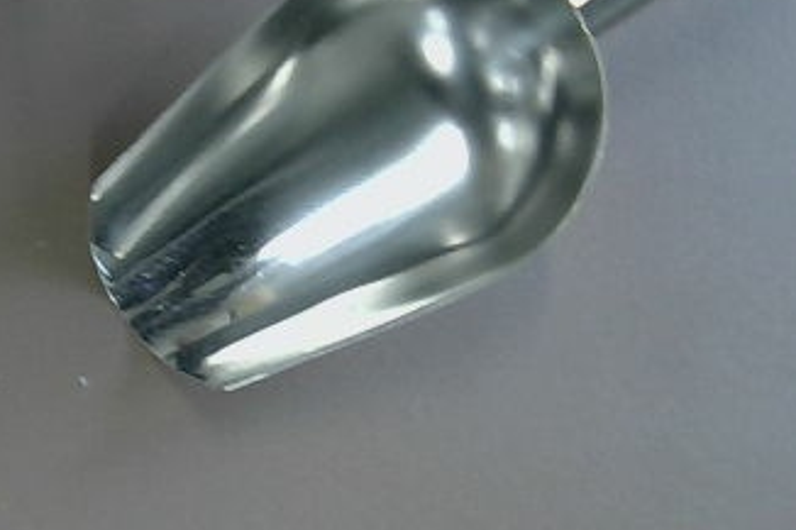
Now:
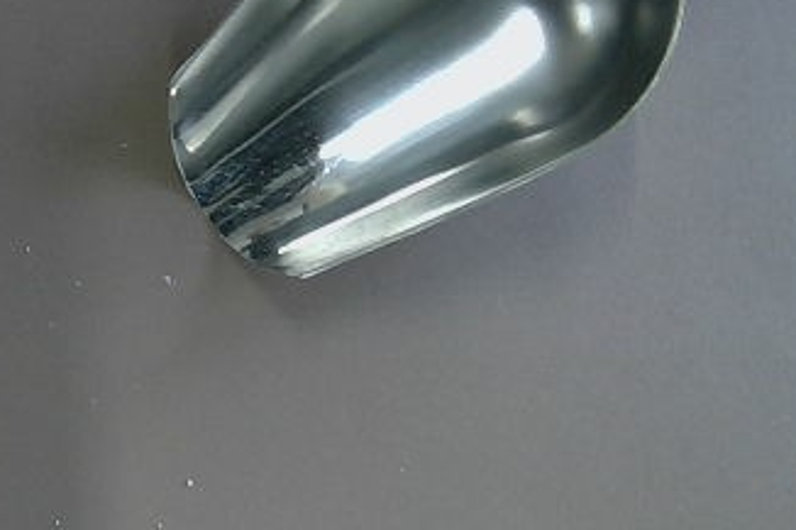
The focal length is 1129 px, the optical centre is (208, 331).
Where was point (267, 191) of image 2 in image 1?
[192, 297]
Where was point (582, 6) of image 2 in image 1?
[505, 123]
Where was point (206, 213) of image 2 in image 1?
[127, 318]
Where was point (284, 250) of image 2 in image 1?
[211, 361]
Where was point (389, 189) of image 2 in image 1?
[316, 299]
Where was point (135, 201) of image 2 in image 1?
[52, 300]
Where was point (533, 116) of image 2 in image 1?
[458, 231]
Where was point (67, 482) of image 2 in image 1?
out of view
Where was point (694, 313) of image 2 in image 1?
[604, 419]
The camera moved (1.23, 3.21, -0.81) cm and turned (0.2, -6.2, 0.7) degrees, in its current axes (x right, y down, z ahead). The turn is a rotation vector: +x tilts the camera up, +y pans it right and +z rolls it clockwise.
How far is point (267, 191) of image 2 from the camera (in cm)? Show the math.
In image 1: (192, 297)
Lens distortion: small
Without the rotation = (192, 297) rotated by (-0.2, 6.2, -0.7) degrees = (314, 300)
Parallax in y = 300 - 191 = 109 px
Pixels from centre = 300 - 331 = -31 px
Depth = (focal length × move down - pixels from centre × move ahead) / parallax = (1129 × 3.21 - (-31) × (-0.81)) / 109 = (3624.09 - 25.11) / 109 = 3598.98 / 109 = 33.0 cm
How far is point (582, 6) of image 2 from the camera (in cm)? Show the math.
In image 1: (505, 123)
Lens distortion: small
Without the rotation = (505, 123) rotated by (-0.2, 6.2, -0.7) degrees = (637, 115)
Parallax in y = 115 - 6 = 109 px
Pixels from centre = 115 - 331 = -216 px
Depth = (focal length × move down - pixels from centre × move ahead) / parallax = (1129 × 3.21 - (-216) × (-0.81)) / 109 = (3624.09 - 174.96) / 109 = 3449.13 / 109 = 31.6 cm
